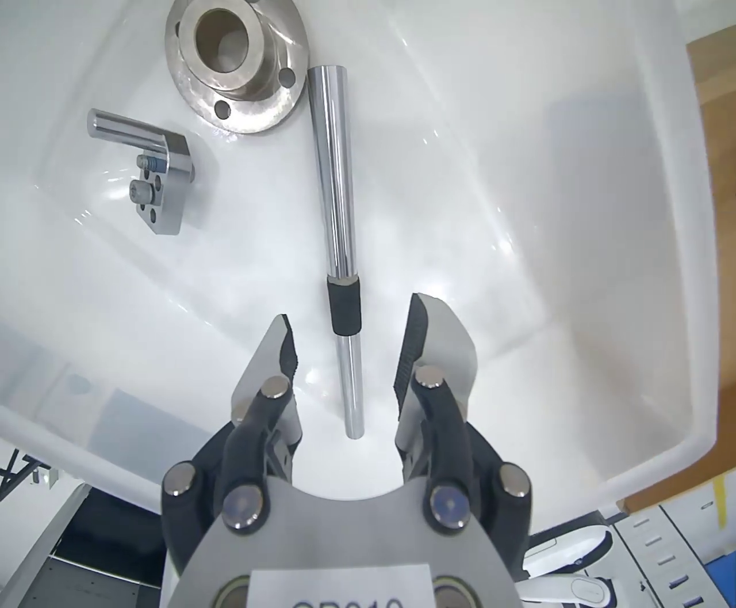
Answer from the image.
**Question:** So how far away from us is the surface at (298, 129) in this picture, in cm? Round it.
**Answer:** roughly 13 centimeters

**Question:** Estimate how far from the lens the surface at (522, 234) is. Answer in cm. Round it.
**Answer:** roughly 15 centimeters

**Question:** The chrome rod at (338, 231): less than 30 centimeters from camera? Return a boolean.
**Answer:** true

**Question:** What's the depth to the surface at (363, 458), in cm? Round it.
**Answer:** roughly 26 centimeters

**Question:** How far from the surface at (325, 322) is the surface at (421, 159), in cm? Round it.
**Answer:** roughly 11 centimeters

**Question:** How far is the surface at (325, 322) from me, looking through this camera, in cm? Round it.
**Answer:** roughly 18 centimeters

